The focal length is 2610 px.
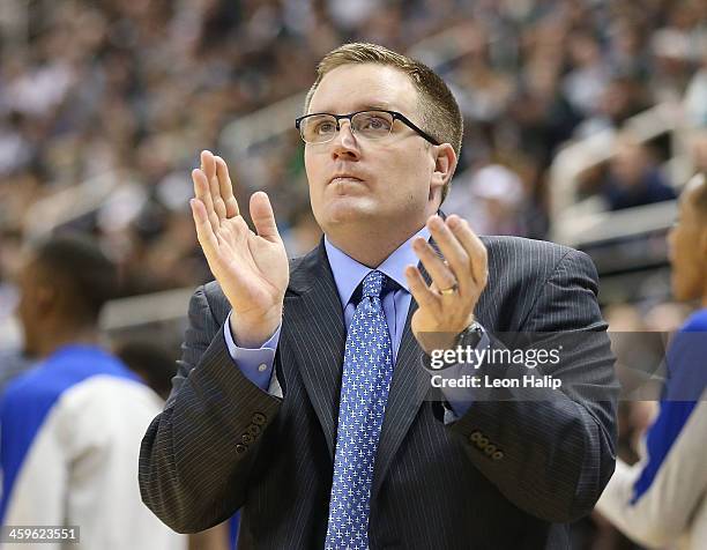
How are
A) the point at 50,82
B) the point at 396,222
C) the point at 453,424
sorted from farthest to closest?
the point at 50,82
the point at 396,222
the point at 453,424

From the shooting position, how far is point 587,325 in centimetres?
479

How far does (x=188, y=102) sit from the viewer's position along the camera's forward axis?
27922 mm

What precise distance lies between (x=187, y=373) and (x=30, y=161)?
80.0 ft

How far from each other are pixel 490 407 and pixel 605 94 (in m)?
14.6

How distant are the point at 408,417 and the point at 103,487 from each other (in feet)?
8.76

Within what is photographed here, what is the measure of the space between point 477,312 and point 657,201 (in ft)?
38.5

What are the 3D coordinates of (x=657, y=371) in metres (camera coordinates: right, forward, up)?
(0.62, 5.28, -0.20)

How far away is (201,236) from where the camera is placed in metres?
4.71

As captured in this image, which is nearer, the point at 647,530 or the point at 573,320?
the point at 573,320

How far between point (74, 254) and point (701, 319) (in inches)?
98.7

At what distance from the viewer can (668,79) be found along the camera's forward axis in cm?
1852

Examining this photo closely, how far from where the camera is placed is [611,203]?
17016 mm

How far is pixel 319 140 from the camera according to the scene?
5203 millimetres

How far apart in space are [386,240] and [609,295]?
465 inches

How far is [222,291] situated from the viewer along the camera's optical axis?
519cm

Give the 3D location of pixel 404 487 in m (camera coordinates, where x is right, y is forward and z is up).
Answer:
(0.09, 4.65, -0.38)

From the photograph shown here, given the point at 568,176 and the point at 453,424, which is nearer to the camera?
the point at 453,424

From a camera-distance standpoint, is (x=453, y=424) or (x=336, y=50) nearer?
(x=453, y=424)

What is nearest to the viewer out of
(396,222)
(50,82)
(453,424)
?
(453,424)

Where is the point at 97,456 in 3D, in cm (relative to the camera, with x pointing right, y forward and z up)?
(-71, 725, -51)

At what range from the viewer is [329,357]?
495 centimetres

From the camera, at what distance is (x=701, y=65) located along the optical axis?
18000 mm
